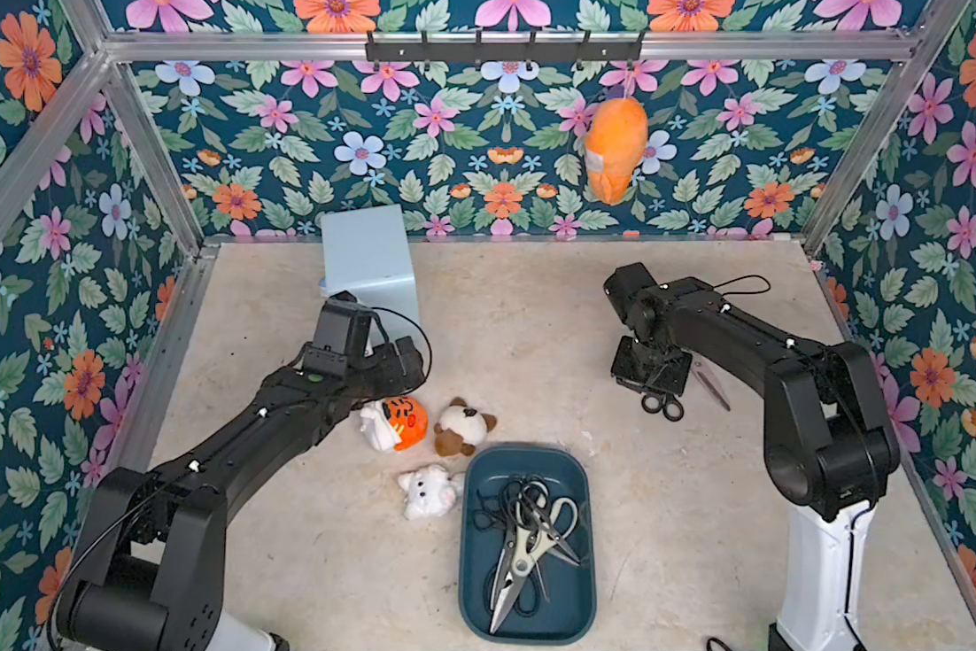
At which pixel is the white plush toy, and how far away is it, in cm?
(431, 492), 87.9 cm
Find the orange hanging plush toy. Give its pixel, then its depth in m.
(617, 130), 0.985 m
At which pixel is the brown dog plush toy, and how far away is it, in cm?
(460, 429), 94.6 cm
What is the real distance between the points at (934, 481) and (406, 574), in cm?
78.2
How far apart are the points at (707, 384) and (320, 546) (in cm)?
62.9
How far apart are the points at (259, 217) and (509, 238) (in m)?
0.480
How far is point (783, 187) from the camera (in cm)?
117.8
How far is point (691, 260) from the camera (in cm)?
122.2
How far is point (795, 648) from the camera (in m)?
0.651
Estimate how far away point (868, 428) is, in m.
0.560
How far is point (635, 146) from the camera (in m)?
0.989
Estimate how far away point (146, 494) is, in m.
0.461
